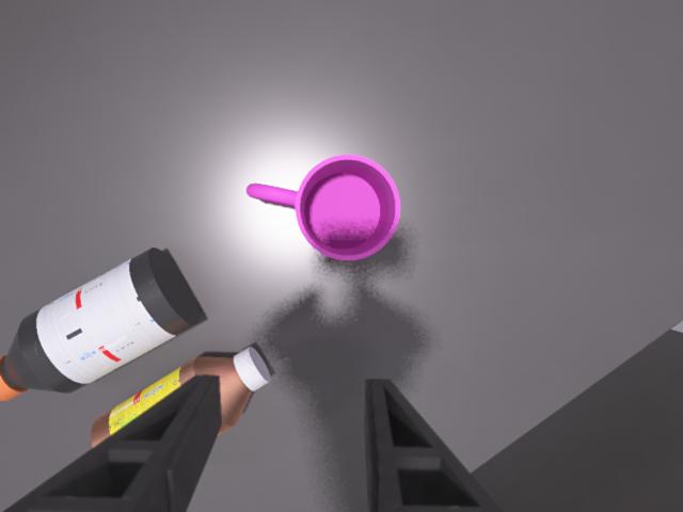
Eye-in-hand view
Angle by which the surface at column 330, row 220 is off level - 0°
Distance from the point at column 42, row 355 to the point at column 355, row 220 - 23.8 cm
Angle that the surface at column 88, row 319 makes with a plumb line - 77°
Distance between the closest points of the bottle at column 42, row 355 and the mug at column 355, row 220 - 8.0 cm
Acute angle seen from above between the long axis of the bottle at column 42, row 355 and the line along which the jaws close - 30°
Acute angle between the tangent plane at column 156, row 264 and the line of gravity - 0°
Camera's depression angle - 86°
